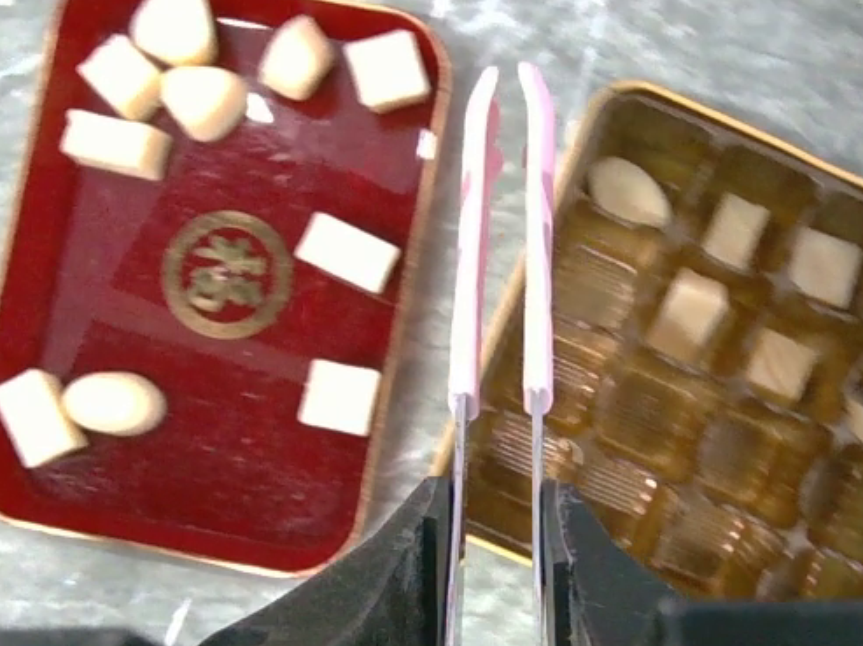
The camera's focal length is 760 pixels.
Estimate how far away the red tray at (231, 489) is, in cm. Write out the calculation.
True size ~ 16.5 cm
Opposite edges: (14, 226), (403, 308)
Size in the image = sqrt((403 - 14)**2 + (308 - 226)**2) = 398 px
Distance from the camera = focal length * true size / size in the image = 760 * 16.5 / 398 = 31.5 cm
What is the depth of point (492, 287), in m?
0.334
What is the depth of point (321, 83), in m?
0.331
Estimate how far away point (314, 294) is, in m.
0.330
